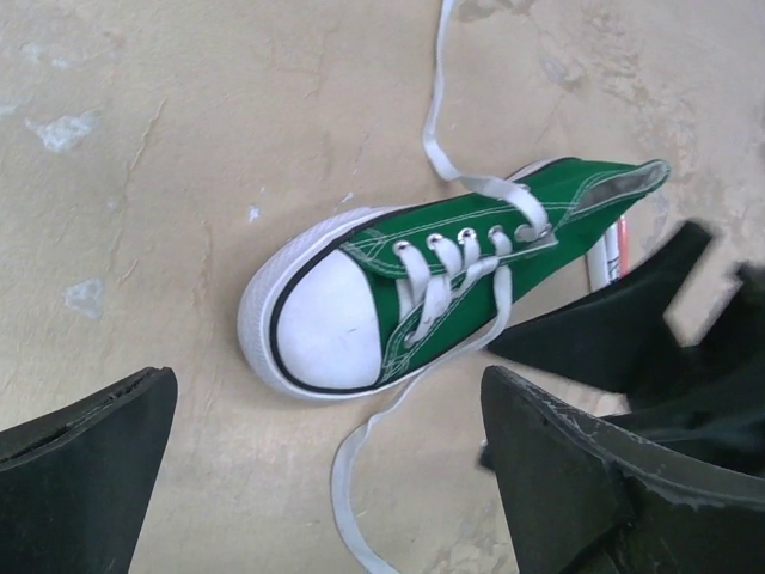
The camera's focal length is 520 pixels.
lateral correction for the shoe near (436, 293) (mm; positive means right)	48
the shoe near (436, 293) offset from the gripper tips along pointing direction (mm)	86
